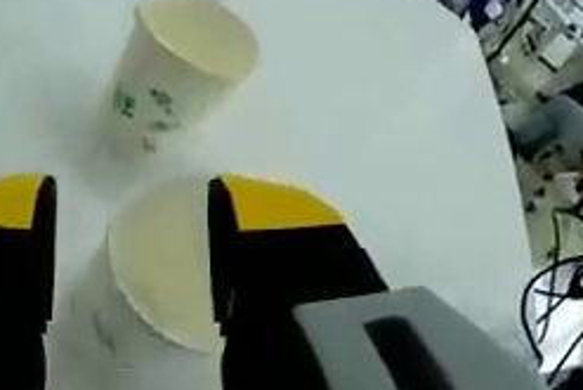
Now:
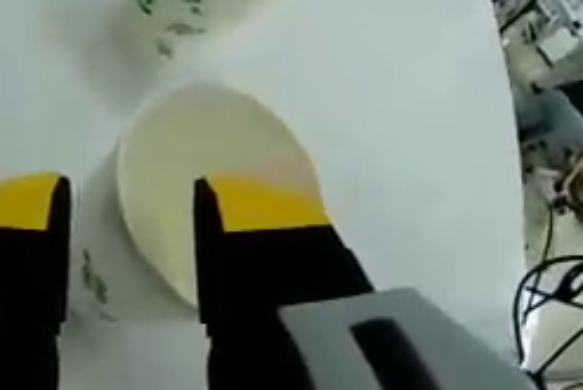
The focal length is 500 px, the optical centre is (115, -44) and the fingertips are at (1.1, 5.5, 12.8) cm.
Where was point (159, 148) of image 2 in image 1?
[147, 231]
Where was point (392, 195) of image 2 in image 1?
[390, 236]
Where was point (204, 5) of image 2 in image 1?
[174, 106]
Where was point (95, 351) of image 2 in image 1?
out of view
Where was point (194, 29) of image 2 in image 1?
[170, 125]
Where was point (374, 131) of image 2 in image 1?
[356, 184]
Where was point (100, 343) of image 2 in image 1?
[113, 383]
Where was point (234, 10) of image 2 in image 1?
[199, 107]
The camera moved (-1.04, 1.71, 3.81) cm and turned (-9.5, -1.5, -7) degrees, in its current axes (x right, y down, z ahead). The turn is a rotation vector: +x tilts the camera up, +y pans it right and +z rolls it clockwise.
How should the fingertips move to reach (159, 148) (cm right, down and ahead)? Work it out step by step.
Match in image 1: (147, 231)
Lens distortion: too large to triangulate
Depth by eye ≈ 11.6 cm
Right of the camera ≈ 1.1 cm
Down from the camera ≈ 4.7 cm
Offset = (right, down, depth) - fingertips = (1.1, 4.7, 11.6) - (1.1, 5.5, 12.8) = (0.0, -0.8, -1.2) cm
Would the fingertips close on that exact spot? yes
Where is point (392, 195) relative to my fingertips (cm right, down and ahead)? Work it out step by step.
Match in image 1: (390, 236)
Lens distortion: too large to triangulate
Depth by eye ≈ 27.2 cm
Right of the camera ≈ 18.8 cm
Down from the camera ≈ 16.1 cm
Offset = (right, down, depth) - fingertips = (18.8, 16.1, 27.2) - (1.1, 5.5, 12.8) = (17.7, 10.6, 14.4) cm
Would the fingertips close on that exact spot? no
